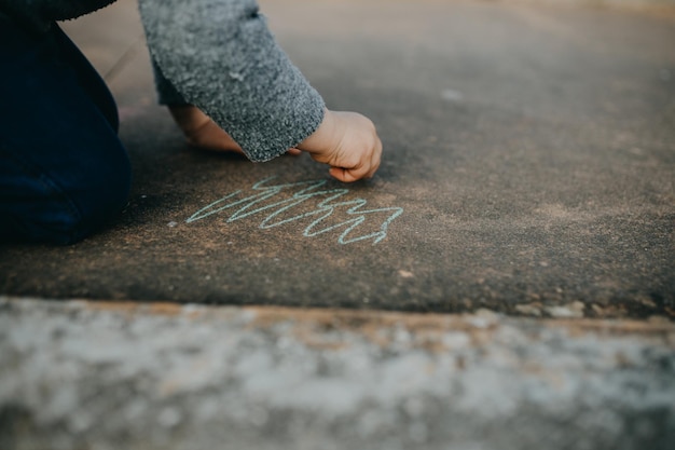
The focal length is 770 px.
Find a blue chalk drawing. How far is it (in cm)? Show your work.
Location: (295, 201)
Edge pixels: (190, 216), (397, 216)
Span in pixels = 397 - 190 = 207 px
True span ≈ 19.0 cm
Distance = focal length · true span / span in pixels = 770 · 19.0 / 207 = 70.7 cm
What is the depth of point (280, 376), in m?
0.537
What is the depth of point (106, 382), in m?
0.528
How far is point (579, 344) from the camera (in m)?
0.562
